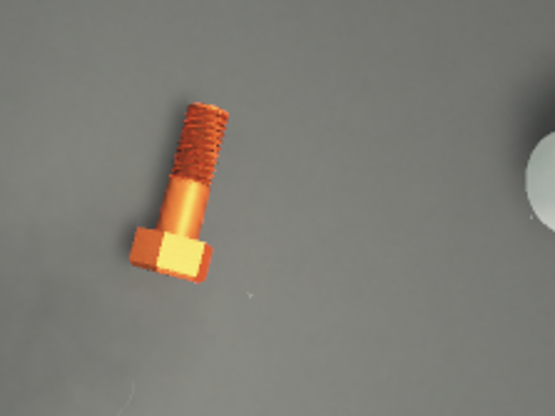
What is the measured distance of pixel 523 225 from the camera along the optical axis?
385 millimetres

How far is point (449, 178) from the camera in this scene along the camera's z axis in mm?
368

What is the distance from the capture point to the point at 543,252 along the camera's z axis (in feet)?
1.28

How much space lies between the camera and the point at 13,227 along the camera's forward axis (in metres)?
0.28

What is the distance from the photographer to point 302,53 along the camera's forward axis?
0.34m
